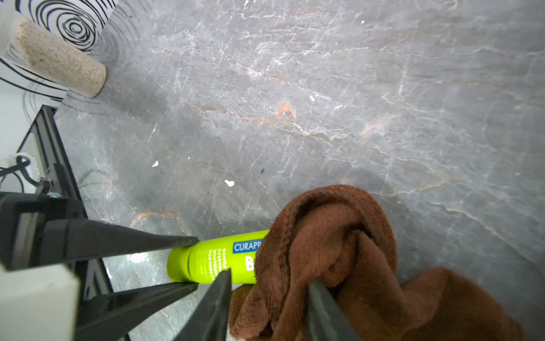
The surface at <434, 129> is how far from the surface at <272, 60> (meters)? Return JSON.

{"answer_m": 0.148}

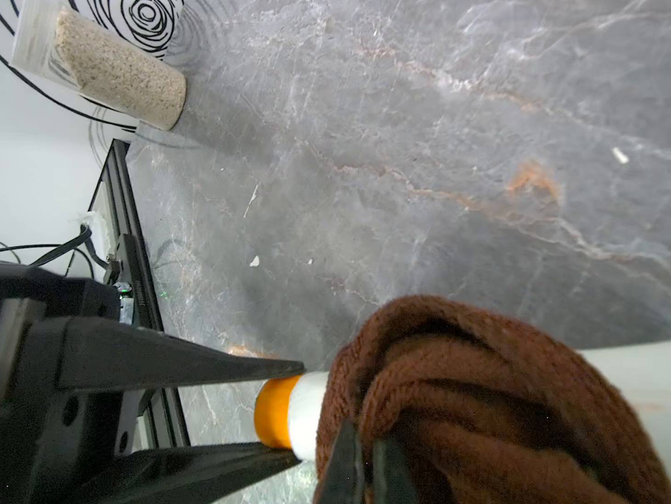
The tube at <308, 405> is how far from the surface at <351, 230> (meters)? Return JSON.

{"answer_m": 0.083}

